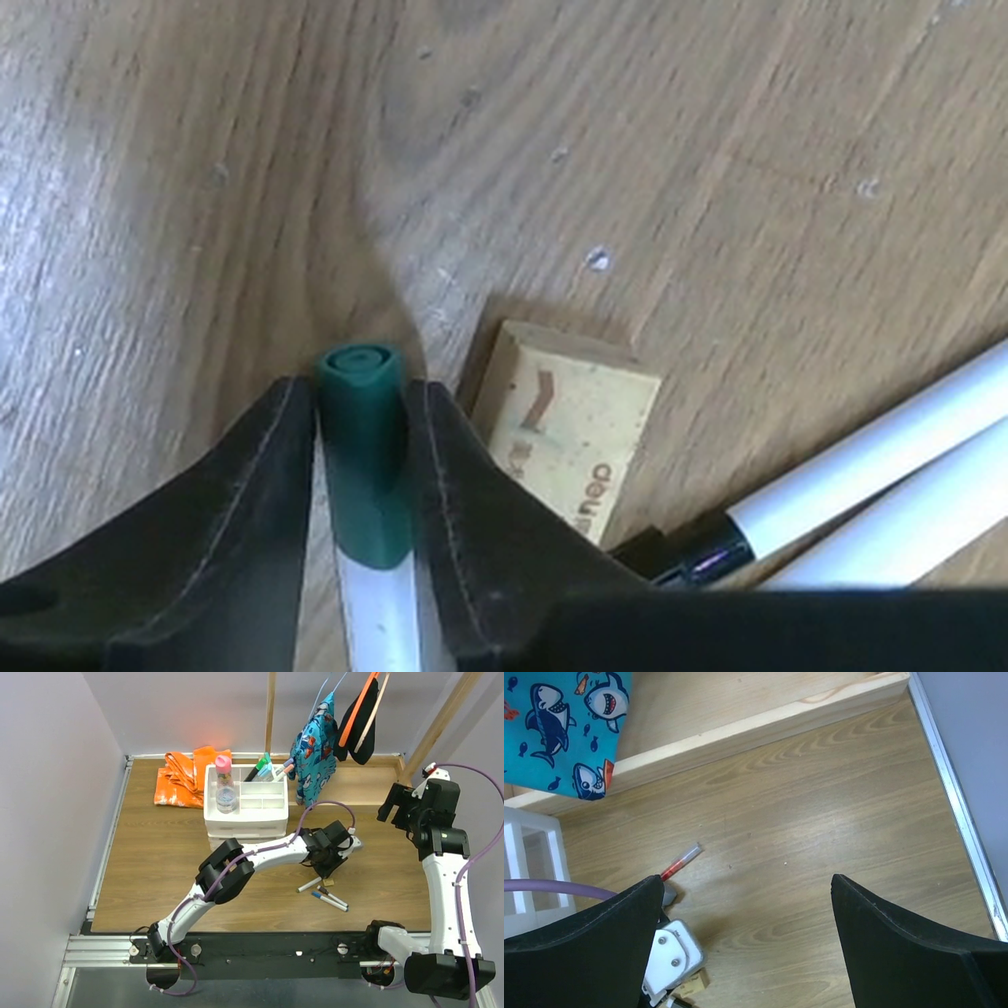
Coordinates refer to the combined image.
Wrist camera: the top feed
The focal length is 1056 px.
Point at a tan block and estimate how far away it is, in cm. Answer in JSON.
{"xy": [571, 425], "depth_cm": 14.8}
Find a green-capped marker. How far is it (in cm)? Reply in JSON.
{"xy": [390, 662], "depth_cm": 15.8}
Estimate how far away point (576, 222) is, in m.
0.15
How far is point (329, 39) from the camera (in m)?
0.14
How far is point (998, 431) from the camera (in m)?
0.17
